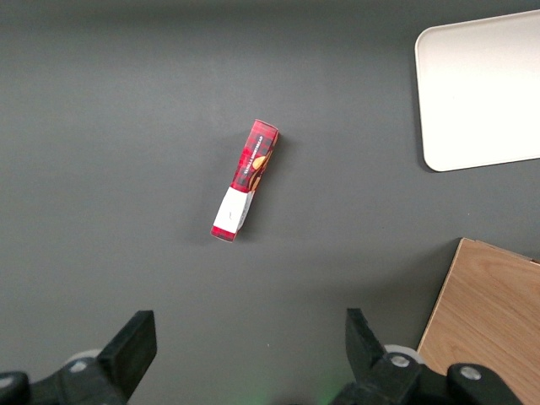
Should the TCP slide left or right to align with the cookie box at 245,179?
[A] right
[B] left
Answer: [B] left
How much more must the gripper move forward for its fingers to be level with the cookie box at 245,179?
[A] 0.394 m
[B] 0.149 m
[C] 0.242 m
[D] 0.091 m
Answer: [A] 0.394 m
